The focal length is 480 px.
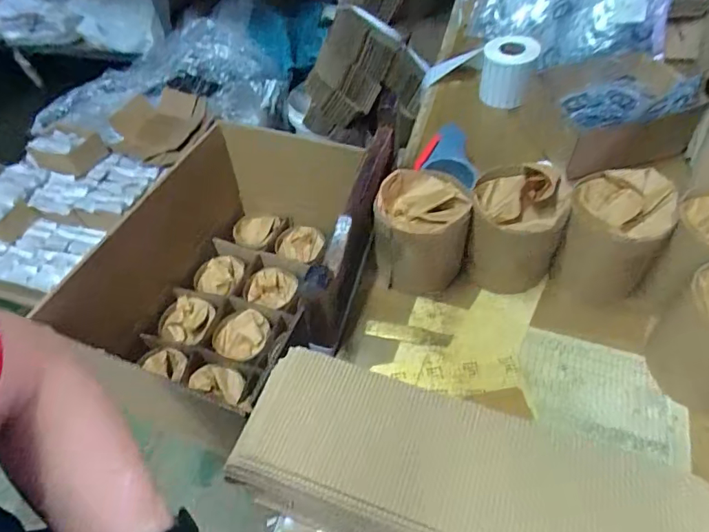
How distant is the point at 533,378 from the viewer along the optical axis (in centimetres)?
51.2

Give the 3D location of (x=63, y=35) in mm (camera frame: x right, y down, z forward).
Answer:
(-1367, -1082, 2252)

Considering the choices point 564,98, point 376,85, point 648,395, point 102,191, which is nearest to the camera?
point 648,395

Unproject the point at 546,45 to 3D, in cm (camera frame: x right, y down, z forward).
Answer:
(34.1, -39.0, 85.0)

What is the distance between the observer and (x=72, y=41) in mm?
2243

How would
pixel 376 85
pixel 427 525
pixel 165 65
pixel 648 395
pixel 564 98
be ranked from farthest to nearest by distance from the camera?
pixel 165 65
pixel 376 85
pixel 564 98
pixel 648 395
pixel 427 525

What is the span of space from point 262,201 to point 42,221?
99.7 cm

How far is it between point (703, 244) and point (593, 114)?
268 mm

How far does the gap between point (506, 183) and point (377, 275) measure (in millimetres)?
189

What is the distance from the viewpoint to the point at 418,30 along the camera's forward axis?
1226 millimetres

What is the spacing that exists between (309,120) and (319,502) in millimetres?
1317

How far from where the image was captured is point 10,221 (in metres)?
1.671

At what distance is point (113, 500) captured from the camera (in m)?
0.299

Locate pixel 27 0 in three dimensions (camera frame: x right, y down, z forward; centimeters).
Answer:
(-150.1, -121.9, 220.2)

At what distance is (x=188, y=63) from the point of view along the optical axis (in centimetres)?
178.2

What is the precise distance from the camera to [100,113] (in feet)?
5.991

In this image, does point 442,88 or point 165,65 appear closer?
point 442,88

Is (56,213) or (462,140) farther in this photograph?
(56,213)

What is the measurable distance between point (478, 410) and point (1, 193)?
72.57 inches

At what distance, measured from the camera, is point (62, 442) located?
299mm

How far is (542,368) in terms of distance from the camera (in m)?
0.519

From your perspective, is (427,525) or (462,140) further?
(462,140)

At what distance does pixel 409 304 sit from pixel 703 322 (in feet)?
0.957
